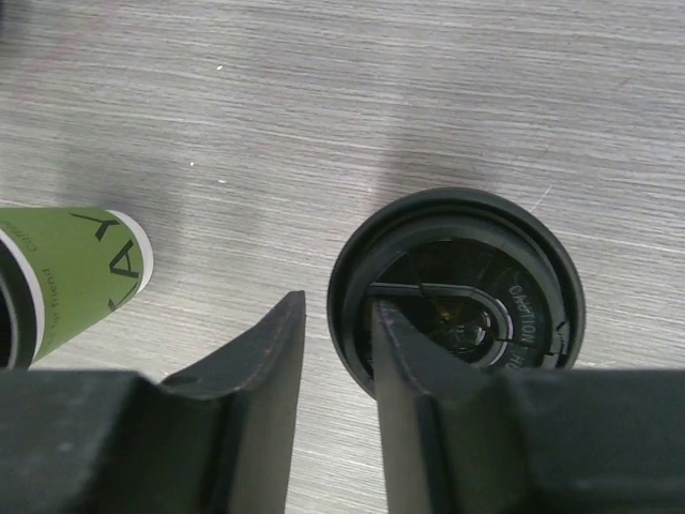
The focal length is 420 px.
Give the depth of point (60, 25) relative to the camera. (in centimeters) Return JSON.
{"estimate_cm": 25.0}
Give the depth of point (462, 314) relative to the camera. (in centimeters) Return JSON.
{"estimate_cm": 13.7}
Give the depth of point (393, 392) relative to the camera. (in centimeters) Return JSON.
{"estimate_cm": 7.8}
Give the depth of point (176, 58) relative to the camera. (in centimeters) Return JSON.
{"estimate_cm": 24.2}
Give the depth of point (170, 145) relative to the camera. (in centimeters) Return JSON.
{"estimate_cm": 25.4}
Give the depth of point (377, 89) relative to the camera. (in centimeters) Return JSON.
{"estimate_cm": 22.6}
